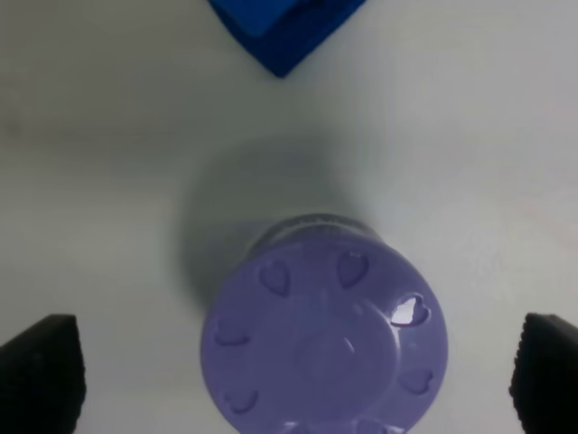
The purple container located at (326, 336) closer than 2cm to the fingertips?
No

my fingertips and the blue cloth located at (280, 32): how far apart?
111mm

